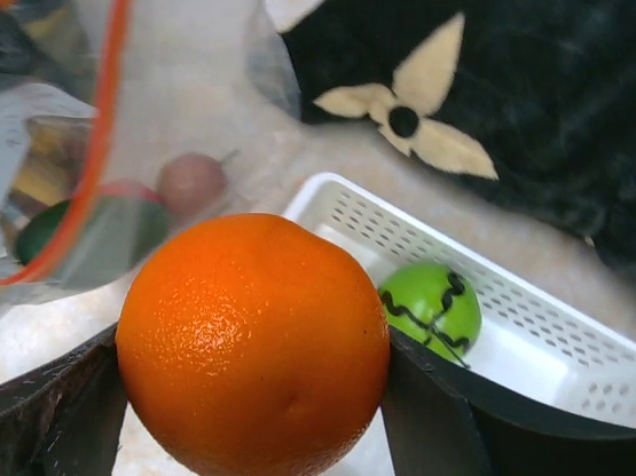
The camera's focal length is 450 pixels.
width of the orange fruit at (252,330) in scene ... 7.0 centimetres.
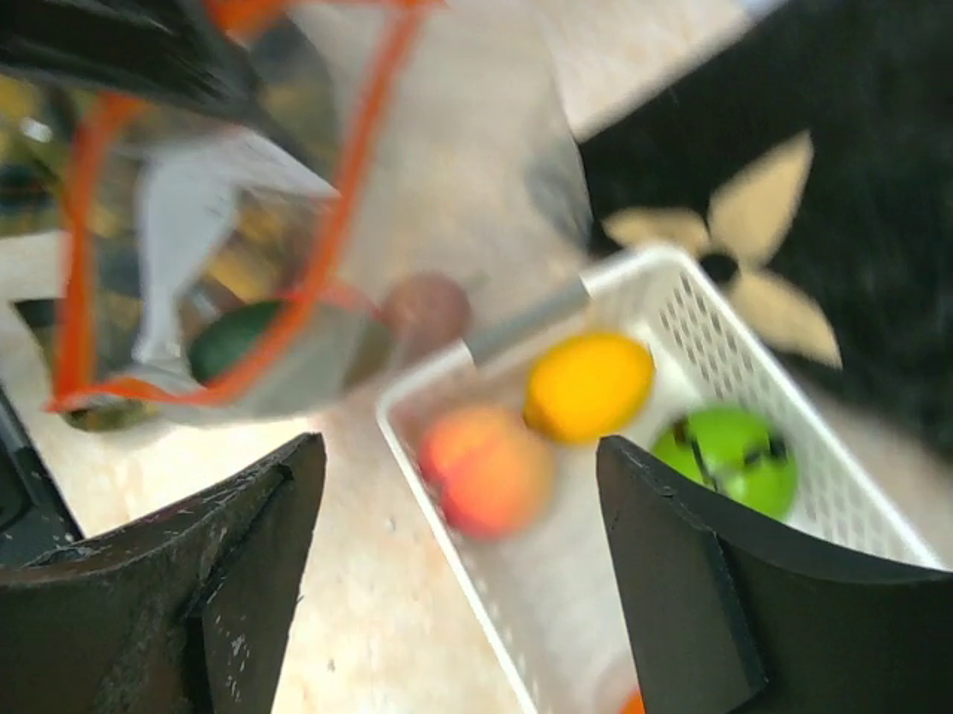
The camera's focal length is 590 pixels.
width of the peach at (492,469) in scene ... 6.8 centimetres.
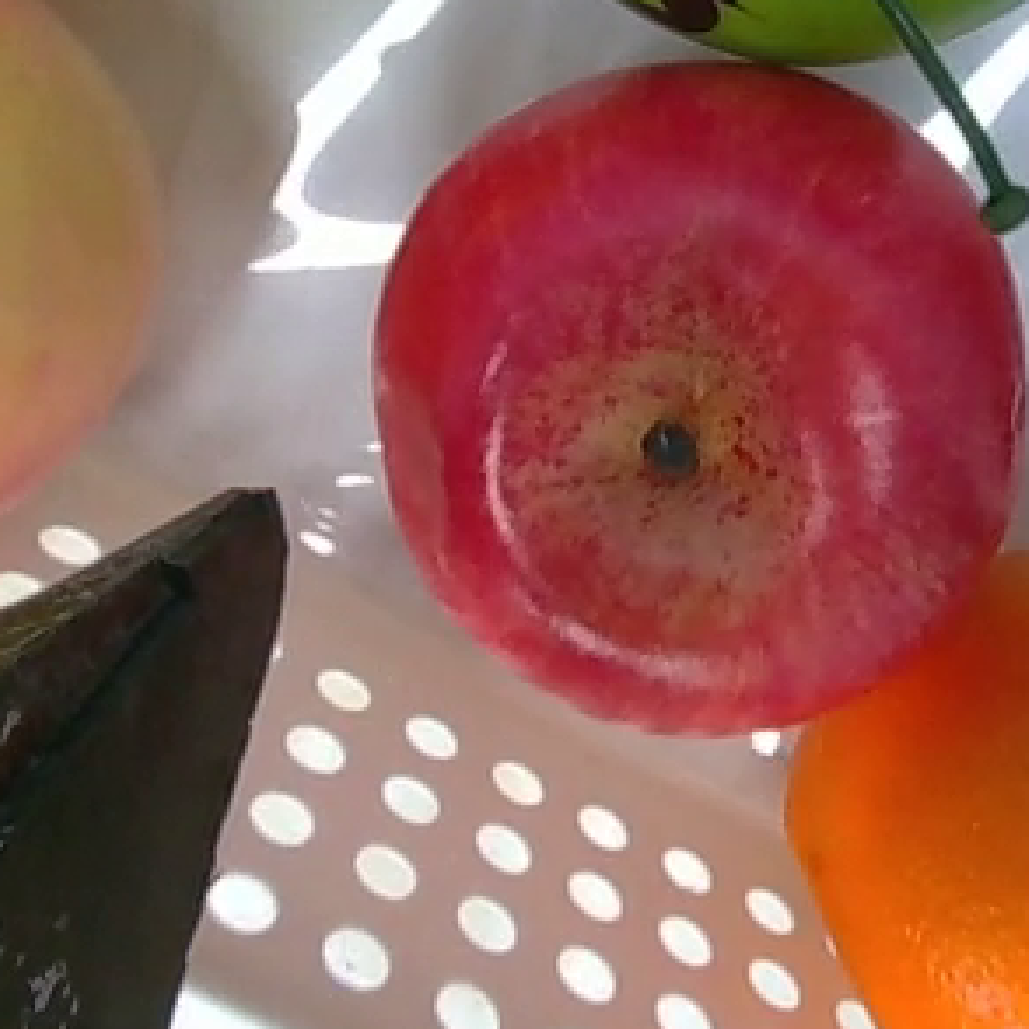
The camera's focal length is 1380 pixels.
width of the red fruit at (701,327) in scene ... 7.2 centimetres.
